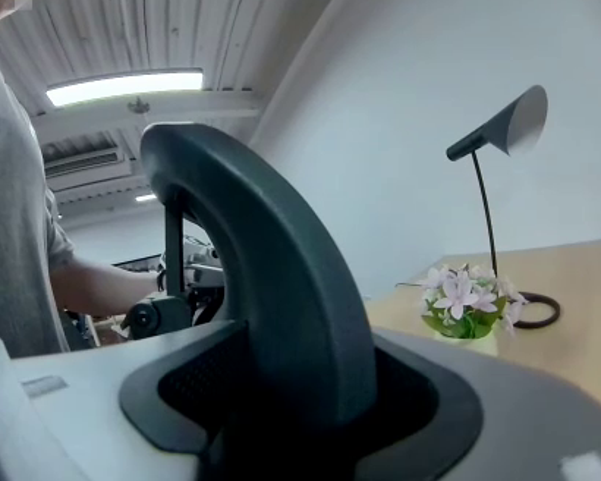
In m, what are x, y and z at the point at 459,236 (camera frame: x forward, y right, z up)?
(1.006, 0.823, 0.003)

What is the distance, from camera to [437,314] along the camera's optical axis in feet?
1.136

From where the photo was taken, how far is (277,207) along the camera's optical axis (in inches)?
2.75

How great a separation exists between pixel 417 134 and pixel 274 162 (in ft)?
6.348

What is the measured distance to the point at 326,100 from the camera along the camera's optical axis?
5.140ft

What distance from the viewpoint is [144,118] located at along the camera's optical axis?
71.53 inches

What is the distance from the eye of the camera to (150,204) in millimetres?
3916

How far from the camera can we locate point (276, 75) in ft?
6.210

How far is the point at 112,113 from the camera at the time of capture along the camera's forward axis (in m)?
1.648

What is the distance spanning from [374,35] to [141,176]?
399.8cm

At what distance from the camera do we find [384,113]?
1.174 m

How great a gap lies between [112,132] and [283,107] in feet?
7.566

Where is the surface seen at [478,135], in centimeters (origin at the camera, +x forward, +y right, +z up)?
(37.9, 39.9, 22.4)

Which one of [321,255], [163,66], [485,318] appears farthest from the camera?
[163,66]

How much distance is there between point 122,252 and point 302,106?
425.2 centimetres

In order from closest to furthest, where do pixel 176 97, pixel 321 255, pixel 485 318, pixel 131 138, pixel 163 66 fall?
pixel 321 255 < pixel 485 318 < pixel 163 66 < pixel 176 97 < pixel 131 138

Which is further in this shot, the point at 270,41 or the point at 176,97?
the point at 176,97

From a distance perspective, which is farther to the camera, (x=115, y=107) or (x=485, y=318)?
(x=115, y=107)

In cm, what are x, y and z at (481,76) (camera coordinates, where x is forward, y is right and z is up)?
(65.6, 81.3, 70.3)

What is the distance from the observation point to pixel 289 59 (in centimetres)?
162.5

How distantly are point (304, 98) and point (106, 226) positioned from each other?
434.1 cm

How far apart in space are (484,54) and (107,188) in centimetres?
513.4

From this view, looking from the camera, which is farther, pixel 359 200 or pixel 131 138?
pixel 131 138
